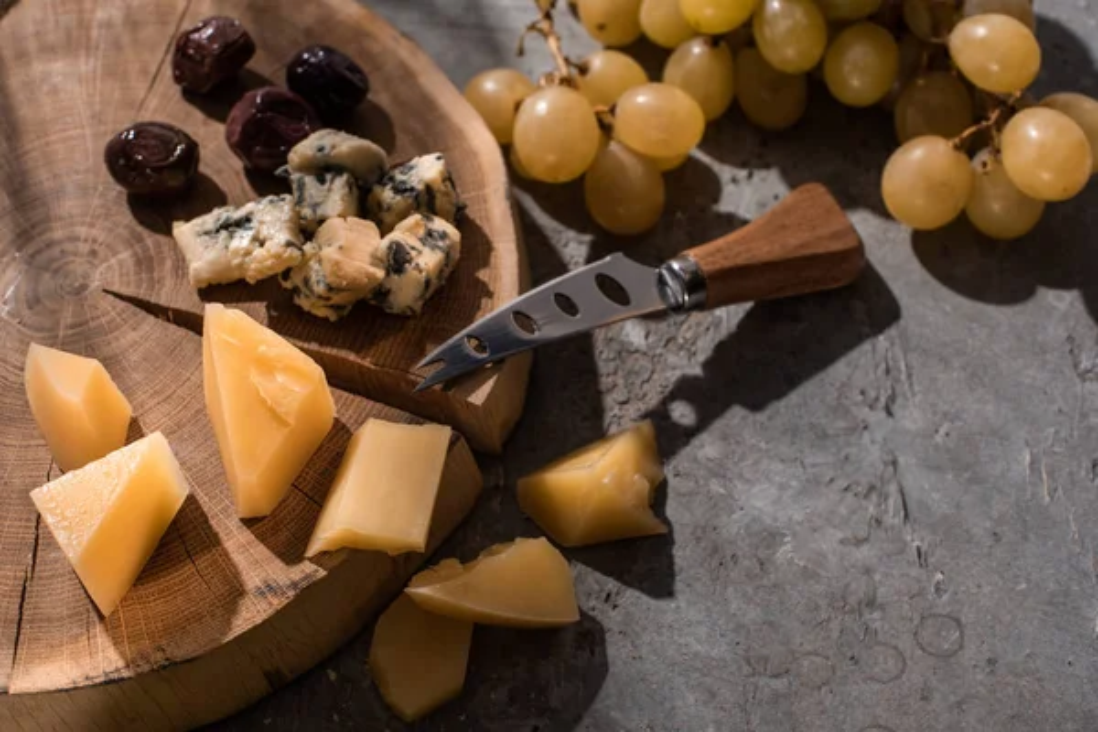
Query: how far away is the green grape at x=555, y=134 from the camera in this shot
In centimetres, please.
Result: It's about 55.9 centimetres away.
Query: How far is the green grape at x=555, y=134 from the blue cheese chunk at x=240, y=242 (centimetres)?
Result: The distance is about 10.2 centimetres.
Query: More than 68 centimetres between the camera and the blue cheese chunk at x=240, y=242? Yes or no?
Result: No
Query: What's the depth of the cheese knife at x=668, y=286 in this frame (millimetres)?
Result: About 540 millimetres from the camera.
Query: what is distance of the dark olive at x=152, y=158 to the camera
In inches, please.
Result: The dark olive at x=152, y=158 sits about 20.9 inches away.
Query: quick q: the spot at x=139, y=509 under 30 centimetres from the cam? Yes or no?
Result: No
